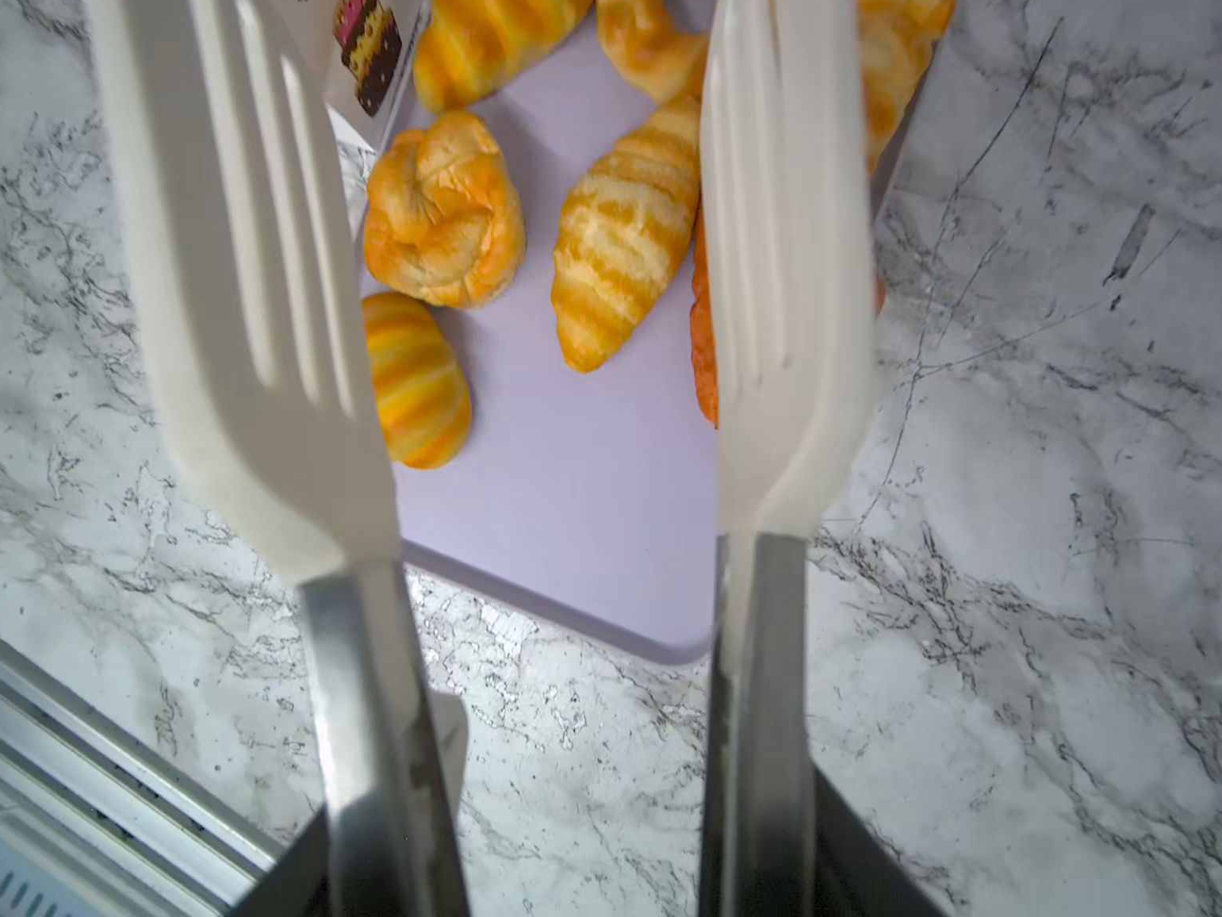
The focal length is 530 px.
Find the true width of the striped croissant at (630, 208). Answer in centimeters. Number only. 6.6
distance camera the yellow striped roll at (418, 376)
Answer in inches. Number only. 10.6
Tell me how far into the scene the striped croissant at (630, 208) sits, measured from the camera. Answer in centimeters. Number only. 25.7
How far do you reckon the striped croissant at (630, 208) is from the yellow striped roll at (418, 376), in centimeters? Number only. 13.0
